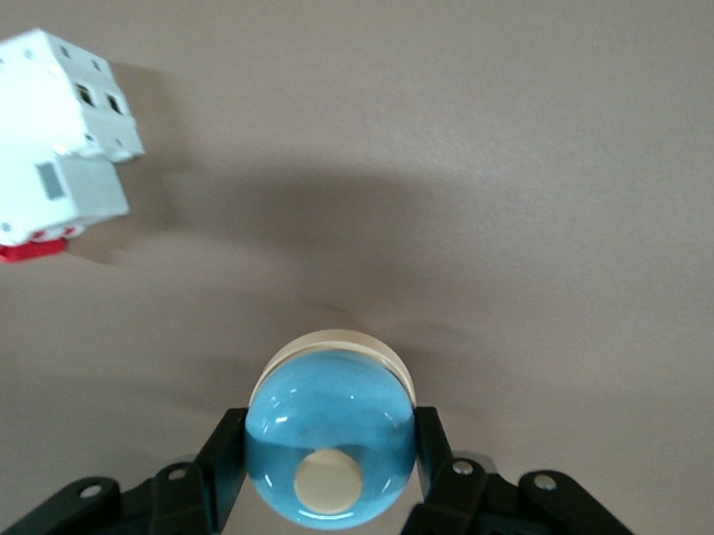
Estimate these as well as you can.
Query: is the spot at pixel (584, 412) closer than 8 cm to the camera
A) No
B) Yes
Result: A
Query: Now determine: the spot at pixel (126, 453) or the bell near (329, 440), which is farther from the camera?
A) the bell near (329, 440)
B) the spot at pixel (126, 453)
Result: B
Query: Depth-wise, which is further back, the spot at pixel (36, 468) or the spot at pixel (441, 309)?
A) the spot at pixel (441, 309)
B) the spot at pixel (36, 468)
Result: B
